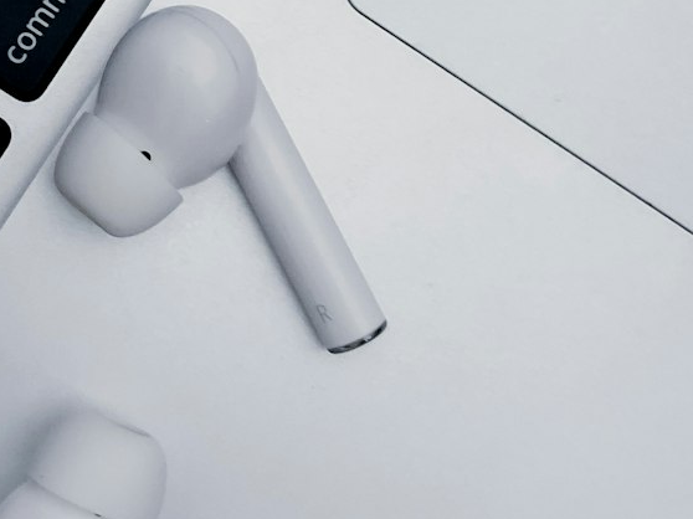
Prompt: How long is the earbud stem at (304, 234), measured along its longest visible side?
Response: 28 millimetres

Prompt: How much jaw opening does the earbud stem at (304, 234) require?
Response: 7 millimetres

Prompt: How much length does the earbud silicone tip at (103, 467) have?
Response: 13 millimetres

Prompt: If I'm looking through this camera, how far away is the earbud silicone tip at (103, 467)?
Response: 214 millimetres

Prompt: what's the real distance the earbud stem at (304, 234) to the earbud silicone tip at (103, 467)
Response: 31 millimetres

